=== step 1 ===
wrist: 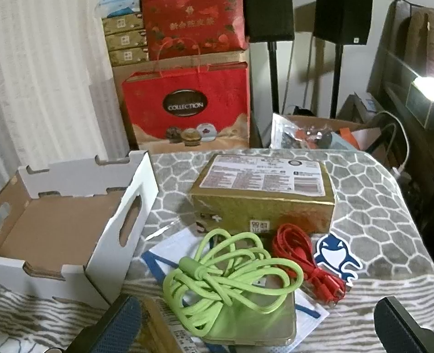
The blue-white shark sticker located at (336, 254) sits 0.254m from the camera.
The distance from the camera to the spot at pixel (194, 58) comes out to 0.724m.
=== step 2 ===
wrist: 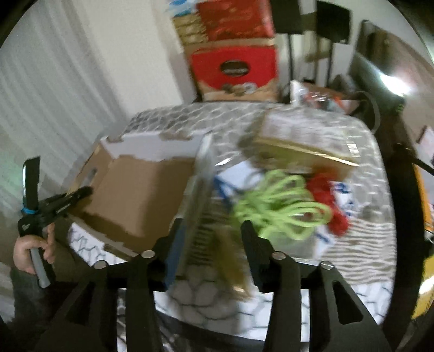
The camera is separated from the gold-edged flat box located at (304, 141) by 0.176m.
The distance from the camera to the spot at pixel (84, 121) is 0.387m.
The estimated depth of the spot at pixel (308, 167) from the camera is 0.179m.
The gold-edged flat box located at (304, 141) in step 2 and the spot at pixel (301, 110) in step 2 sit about 0.167m from each other.
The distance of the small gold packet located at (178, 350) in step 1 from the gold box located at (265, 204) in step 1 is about 0.145m.
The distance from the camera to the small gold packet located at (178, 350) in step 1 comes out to 0.144m.
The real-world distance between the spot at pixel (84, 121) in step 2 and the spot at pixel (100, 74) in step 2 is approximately 0.164m.
